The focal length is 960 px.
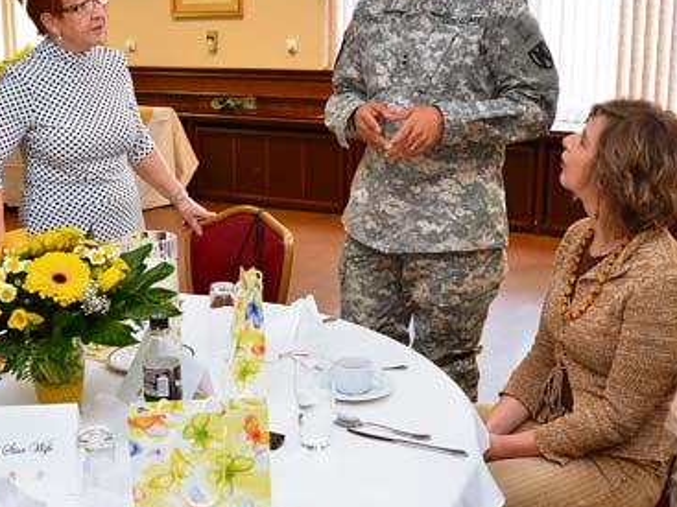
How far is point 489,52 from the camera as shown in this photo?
278cm

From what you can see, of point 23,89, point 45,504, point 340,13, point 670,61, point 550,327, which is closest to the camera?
point 45,504

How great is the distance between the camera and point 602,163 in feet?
6.55

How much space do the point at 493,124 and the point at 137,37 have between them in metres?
6.51

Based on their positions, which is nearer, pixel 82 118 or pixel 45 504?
pixel 45 504

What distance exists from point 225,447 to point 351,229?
5.74 ft

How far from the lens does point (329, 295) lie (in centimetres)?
523

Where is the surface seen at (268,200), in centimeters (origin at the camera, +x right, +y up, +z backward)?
(-57, 43, -769)

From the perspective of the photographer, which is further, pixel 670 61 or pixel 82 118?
pixel 670 61

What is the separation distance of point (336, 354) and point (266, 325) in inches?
7.8

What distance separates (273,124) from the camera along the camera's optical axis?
24.5 feet

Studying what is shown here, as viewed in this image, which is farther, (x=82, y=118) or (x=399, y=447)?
(x=82, y=118)

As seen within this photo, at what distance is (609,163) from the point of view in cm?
198

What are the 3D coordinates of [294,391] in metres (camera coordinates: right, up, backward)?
(-0.08, -0.25, -1.70)

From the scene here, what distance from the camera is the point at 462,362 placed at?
2.94m

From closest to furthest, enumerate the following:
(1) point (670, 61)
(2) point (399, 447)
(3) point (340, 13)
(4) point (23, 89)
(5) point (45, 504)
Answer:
(5) point (45, 504)
(2) point (399, 447)
(4) point (23, 89)
(1) point (670, 61)
(3) point (340, 13)

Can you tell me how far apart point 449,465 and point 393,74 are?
1586mm

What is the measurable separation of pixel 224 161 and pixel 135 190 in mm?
4872

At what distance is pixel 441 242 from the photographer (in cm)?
277

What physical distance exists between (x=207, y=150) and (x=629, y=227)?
6.19 meters

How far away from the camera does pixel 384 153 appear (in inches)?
111

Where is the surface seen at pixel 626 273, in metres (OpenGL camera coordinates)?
(0.59, -0.04, -1.95)

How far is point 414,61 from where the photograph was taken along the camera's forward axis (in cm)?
282
